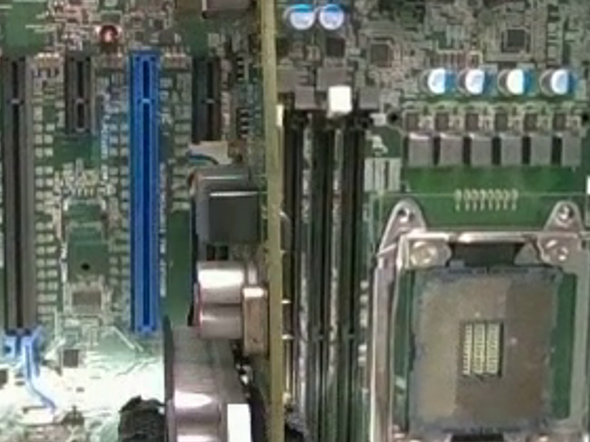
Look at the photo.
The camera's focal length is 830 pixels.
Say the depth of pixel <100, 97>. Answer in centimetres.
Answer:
26.2 centimetres
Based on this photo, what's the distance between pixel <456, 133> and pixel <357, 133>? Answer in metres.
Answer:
0.035 metres
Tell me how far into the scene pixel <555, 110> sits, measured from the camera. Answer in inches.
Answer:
11.5 inches
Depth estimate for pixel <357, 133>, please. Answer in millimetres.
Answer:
275 millimetres
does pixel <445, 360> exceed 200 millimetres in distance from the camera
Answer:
Yes
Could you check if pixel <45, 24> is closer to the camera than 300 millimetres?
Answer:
Yes
